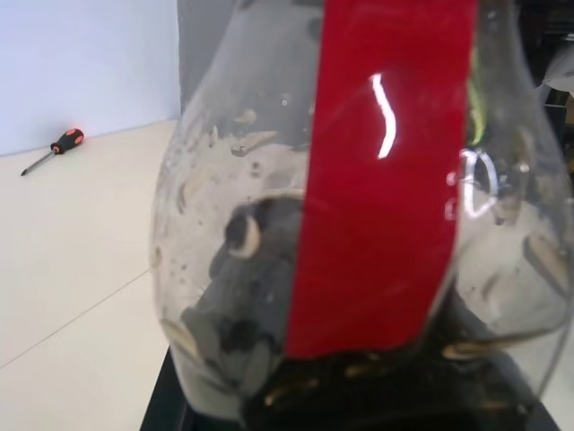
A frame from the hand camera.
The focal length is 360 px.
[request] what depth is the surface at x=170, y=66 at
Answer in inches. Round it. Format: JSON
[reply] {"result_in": 32}
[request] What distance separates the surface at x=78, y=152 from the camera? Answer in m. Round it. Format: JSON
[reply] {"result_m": 0.61}
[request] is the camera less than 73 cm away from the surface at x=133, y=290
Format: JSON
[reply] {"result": true}
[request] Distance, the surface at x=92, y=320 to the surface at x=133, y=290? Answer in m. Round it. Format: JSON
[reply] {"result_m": 0.04}
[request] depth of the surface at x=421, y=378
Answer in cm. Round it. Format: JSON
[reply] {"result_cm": 6}
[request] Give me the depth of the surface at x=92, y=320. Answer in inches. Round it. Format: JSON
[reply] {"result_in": 11}
